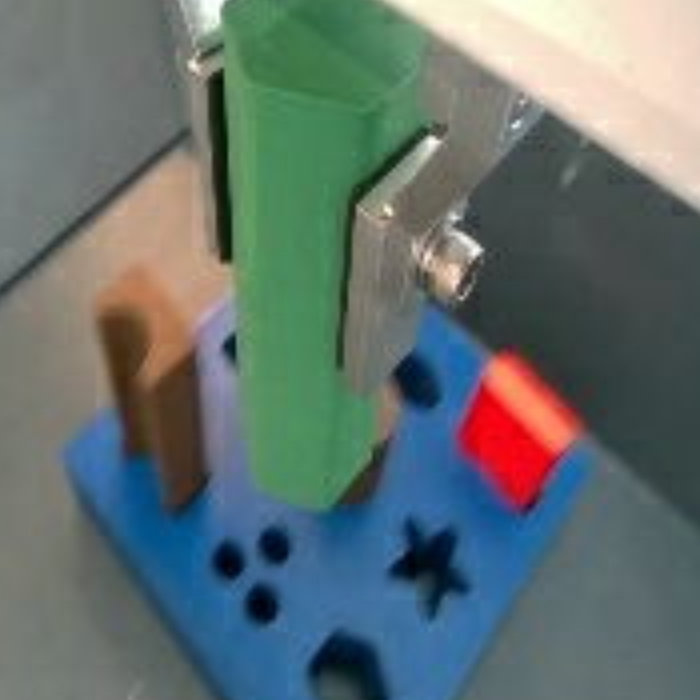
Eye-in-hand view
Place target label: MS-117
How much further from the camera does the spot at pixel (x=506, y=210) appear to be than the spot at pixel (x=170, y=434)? 155 mm
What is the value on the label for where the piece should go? MS-117
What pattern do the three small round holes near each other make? A triangle of dots
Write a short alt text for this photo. A metal gripper holds a block above a board with shaped holes.
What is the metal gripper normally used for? Grasping and holding objects
